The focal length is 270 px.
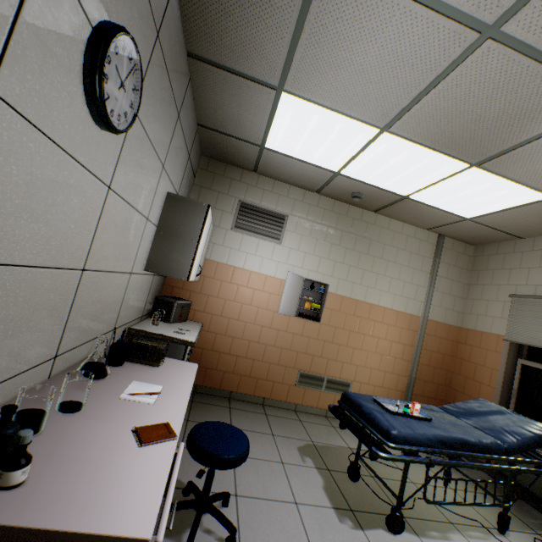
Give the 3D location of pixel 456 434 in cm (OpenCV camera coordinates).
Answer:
(160, 141, 234)

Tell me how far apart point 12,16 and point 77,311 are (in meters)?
1.31

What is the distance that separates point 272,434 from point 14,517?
2.87m

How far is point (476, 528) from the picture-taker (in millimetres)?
2475

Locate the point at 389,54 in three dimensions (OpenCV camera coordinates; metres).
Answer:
(0.77, -1.41, 1.77)

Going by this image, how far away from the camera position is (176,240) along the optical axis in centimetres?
265

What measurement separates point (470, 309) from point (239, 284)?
12.6 feet

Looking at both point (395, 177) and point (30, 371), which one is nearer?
point (30, 371)

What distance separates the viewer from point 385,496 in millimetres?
2586

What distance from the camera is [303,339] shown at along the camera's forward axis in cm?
412

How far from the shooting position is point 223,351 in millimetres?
3904

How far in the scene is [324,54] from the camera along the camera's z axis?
6.19 feet

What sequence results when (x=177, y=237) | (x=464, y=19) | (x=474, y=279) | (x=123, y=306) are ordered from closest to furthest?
(x=464, y=19)
(x=123, y=306)
(x=177, y=237)
(x=474, y=279)

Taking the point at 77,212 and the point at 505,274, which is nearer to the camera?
the point at 77,212

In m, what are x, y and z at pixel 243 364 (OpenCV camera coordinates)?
(-0.40, 1.36, 3.95)

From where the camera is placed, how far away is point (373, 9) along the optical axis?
5.04 ft

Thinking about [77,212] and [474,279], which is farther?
[474,279]

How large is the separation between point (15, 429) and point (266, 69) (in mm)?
2567

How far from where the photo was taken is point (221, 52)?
2.08 metres

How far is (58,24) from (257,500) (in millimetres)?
2967

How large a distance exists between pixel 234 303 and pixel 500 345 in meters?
3.88

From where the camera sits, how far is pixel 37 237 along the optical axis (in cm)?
109

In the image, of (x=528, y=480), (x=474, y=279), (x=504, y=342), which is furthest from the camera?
(x=474, y=279)
